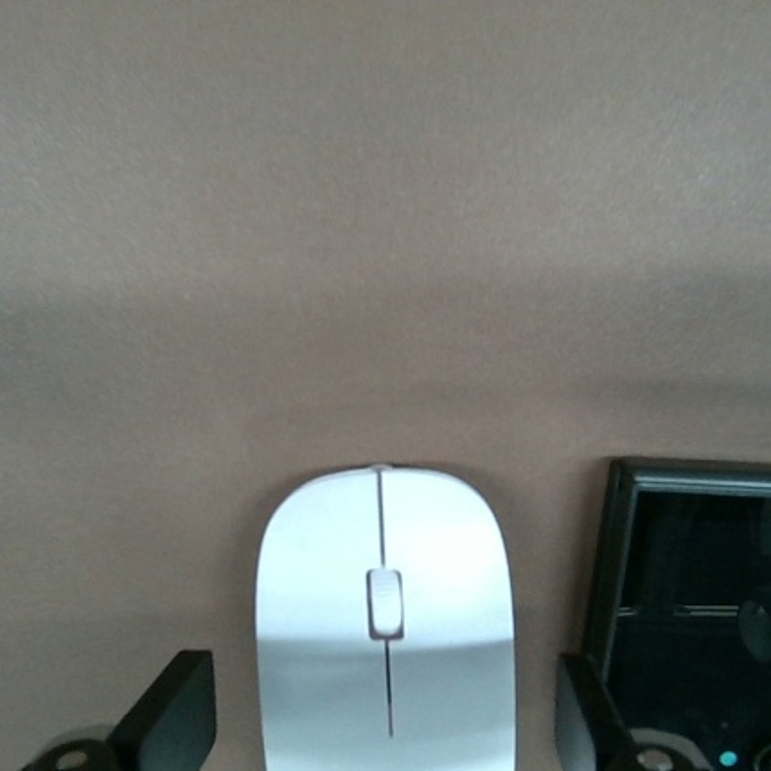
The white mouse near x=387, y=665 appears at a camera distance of 6 inches.
